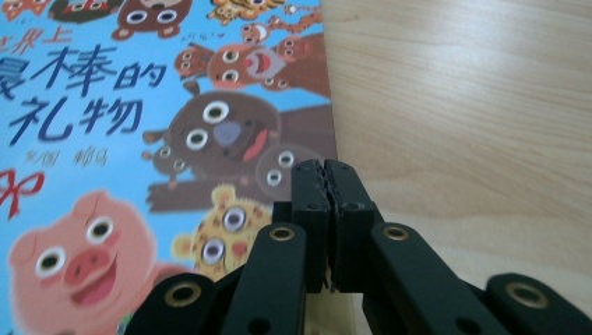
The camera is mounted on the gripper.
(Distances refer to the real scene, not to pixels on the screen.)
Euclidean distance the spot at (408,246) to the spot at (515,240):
9 centimeters.
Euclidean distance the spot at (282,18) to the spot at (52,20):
14 centimeters.
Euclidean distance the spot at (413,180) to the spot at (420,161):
1 centimeter.
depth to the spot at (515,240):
13 centimeters.
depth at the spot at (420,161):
15 centimeters.
